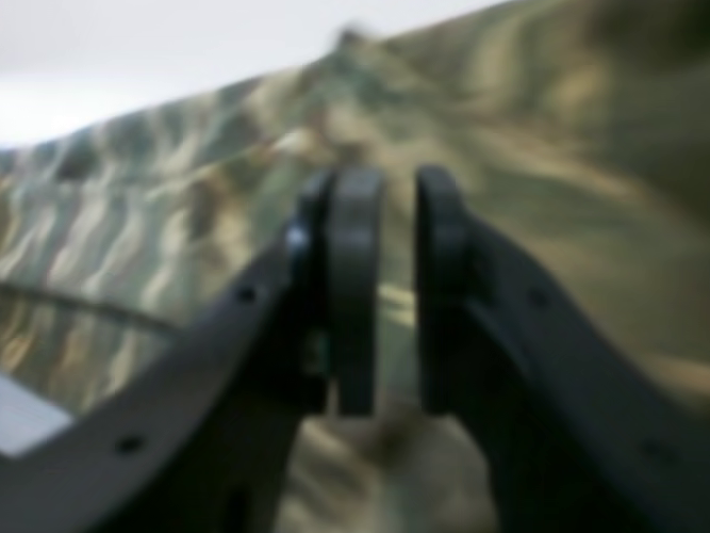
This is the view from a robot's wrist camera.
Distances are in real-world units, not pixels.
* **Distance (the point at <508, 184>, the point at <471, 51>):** 5.3 cm
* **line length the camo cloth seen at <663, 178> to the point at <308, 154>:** 13.9 cm
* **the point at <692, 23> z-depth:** 14.7 cm
